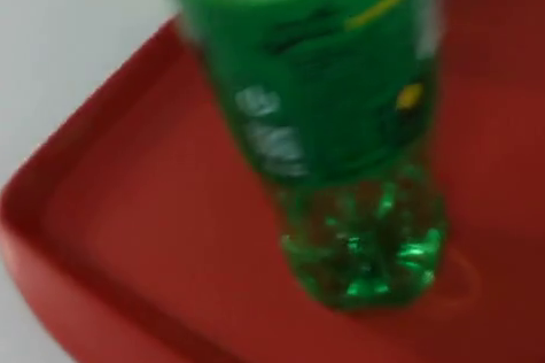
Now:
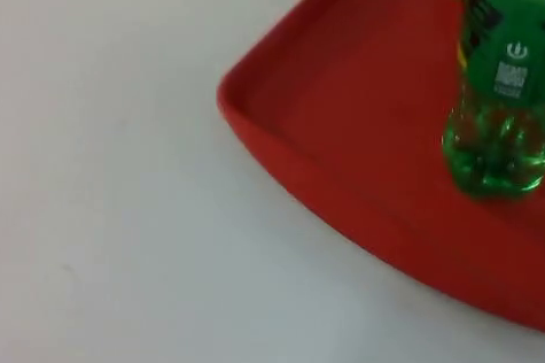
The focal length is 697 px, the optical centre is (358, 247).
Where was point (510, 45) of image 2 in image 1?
[247, 94]
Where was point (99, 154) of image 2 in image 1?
out of view
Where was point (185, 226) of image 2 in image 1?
out of view
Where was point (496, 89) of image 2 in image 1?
[267, 167]
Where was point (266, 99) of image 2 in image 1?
[66, 212]
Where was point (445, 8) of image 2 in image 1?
hidden
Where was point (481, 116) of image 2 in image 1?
[288, 206]
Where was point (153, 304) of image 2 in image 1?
out of view
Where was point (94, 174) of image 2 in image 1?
out of view
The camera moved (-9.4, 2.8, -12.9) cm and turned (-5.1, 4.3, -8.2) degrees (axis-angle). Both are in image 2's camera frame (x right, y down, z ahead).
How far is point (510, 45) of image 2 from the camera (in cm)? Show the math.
In image 1: (247, 94)
Lens distortion: small
With the camera's turn undone = (247, 94) rotated by (5.1, -4.3, 8.2) degrees = (218, 6)
Parallax in x = 218 - 510 = -292 px
Pixels from centre = 218 - 358 = -140 px
Depth = (focal length * move right - pixels from centre * move ahead) / parallax = (697 * (-9.4) - (-140) * (-12.9)) / (-292) = (-6551.8 - 1806) / (-292) = -8357.8 / (-292) = 28.6 cm
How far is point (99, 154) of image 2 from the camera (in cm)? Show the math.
In image 1: out of view, so can't triangulate
Depth by eye ~ 42.4 cm
